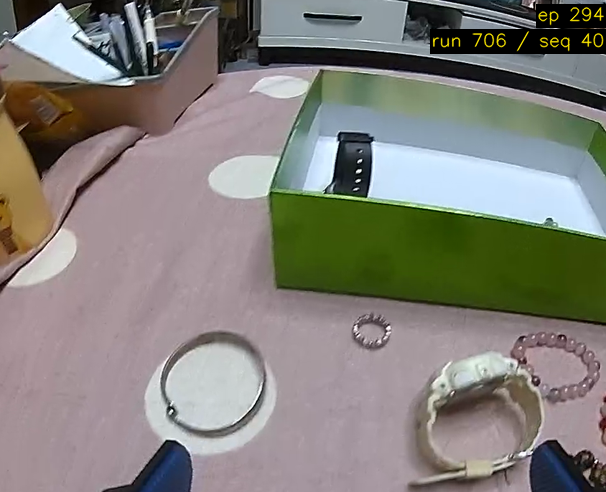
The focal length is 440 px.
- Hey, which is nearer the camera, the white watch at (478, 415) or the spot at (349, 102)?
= white watch at (478, 415)
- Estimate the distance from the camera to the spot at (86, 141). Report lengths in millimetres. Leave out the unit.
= 394
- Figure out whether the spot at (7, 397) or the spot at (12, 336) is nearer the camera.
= spot at (7, 397)
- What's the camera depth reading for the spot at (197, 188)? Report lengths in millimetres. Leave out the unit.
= 364
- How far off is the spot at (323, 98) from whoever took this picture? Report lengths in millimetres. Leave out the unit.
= 398
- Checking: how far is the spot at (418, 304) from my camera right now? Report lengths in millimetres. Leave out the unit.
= 270
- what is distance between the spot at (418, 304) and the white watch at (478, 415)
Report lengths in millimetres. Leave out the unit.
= 83
